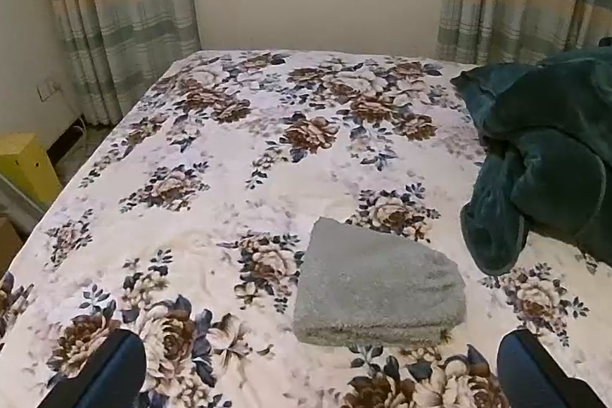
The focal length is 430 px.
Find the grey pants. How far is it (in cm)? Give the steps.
Pixel: (376, 291)
Endpoints: (298, 277), (465, 309)
Span in pixels = sqrt((465 - 298)^2 + (309 - 277)^2) = 170 px
Actual span: about 32.4 cm
Depth = focal length * actual span / span in pixels = 430 * 32.4 / 170 = 82.0 cm
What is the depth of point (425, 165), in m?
1.160
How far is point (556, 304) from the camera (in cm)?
81.5
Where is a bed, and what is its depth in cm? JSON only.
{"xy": [245, 165], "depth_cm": 117.0}
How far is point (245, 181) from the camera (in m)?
1.125
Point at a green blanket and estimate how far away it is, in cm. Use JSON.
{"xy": [610, 165], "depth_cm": 83.3}
